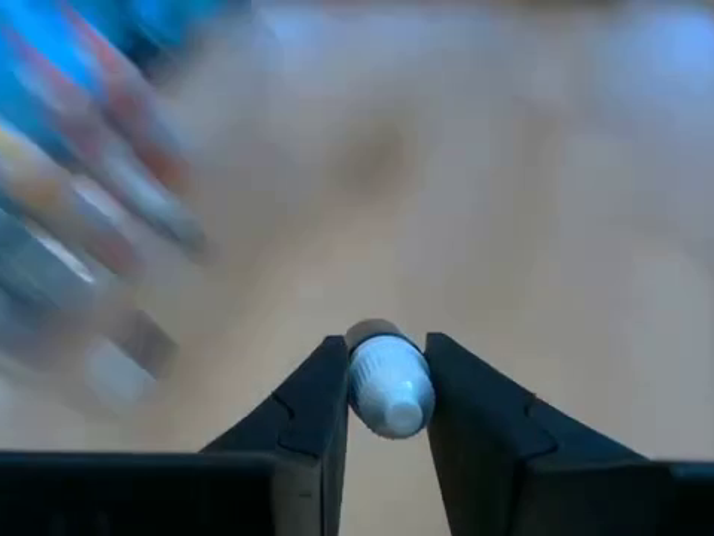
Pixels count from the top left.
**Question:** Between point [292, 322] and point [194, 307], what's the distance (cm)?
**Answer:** Straight line: 7.0 centimetres.

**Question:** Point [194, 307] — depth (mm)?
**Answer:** Roughly 310 millimetres from the viewpoint.

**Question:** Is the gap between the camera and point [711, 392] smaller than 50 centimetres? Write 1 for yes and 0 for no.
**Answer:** 1

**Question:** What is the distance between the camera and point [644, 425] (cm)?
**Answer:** Depth: 23.0 centimetres.

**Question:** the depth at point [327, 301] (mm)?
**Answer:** The camera is 299 millimetres from point [327, 301].

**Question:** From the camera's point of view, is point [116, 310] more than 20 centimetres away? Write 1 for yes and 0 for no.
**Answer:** 1

